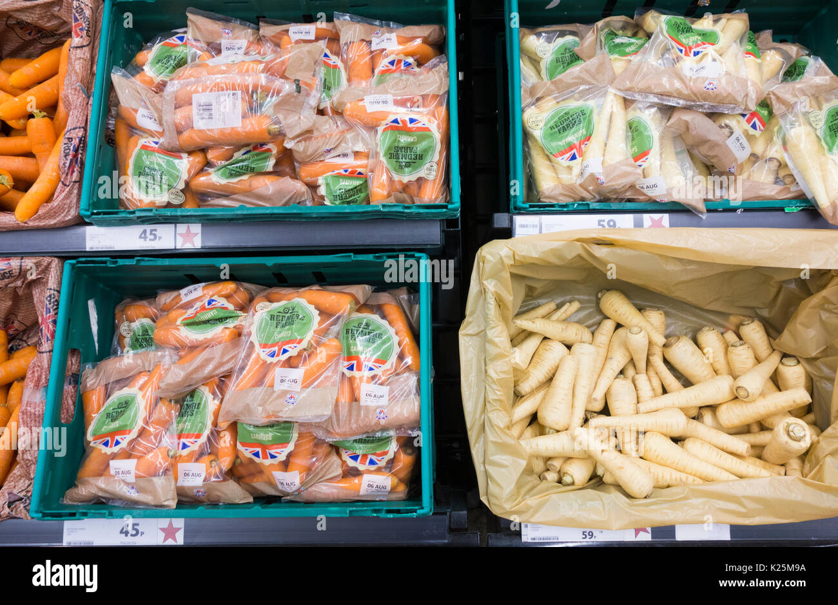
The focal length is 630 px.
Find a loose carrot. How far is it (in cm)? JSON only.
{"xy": [41, 186], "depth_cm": 100.1}
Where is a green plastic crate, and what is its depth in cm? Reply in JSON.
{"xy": [180, 273], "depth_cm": 102.0}
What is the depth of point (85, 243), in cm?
93.5
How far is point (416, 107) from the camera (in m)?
0.940
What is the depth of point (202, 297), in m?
0.984
